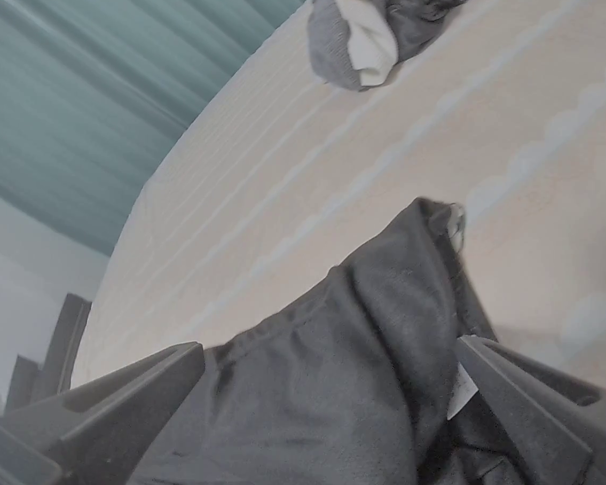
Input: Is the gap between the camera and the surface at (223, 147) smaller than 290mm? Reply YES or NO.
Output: NO
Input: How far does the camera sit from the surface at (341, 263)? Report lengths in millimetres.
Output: 170mm
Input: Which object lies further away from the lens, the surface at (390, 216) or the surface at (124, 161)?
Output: the surface at (124, 161)
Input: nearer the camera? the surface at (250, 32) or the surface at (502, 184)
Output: the surface at (502, 184)
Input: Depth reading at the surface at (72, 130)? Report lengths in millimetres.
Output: 1415mm
